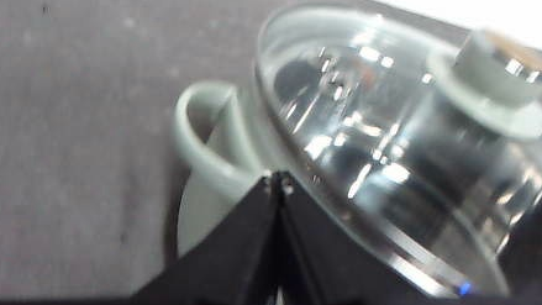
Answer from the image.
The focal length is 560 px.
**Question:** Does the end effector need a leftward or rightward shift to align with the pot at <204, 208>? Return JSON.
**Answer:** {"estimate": "left"}

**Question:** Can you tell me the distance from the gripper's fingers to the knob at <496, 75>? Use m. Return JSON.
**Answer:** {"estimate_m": 0.178}

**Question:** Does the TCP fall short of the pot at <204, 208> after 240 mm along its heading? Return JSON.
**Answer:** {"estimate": false}

